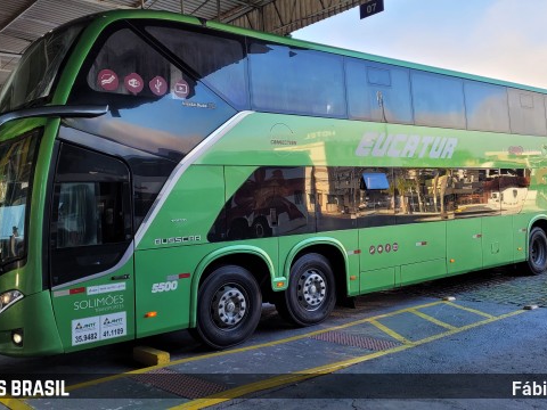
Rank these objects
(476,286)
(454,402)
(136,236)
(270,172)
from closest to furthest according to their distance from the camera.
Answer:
(454,402) → (136,236) → (270,172) → (476,286)

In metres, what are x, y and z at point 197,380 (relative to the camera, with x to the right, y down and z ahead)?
(-0.78, 1.80, 5.31)

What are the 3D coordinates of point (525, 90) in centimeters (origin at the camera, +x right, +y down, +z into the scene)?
(541, -246, 1131)

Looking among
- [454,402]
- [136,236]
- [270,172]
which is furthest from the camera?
[270,172]

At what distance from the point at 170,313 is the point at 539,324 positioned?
5053 millimetres

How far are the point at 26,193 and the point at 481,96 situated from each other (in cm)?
845

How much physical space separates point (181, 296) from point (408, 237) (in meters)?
4.21

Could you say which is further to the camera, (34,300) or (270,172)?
(270,172)

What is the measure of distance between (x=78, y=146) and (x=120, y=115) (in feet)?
1.94

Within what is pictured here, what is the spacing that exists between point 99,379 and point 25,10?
1236 cm

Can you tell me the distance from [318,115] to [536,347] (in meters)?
4.01

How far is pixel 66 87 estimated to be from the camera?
5.16m

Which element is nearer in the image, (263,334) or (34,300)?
(34,300)

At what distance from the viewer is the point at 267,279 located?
6.93 meters

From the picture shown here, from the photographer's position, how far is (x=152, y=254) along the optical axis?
567 centimetres

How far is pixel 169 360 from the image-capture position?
597cm

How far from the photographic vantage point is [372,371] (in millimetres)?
5456

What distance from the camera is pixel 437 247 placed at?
9.02 m

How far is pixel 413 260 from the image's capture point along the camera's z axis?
863 centimetres

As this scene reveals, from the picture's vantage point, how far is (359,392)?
4888mm

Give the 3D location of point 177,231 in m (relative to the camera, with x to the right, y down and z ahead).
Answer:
(-1.09, 0.30, 5.89)

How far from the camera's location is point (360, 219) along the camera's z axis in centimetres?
787

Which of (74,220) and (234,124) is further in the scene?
(234,124)
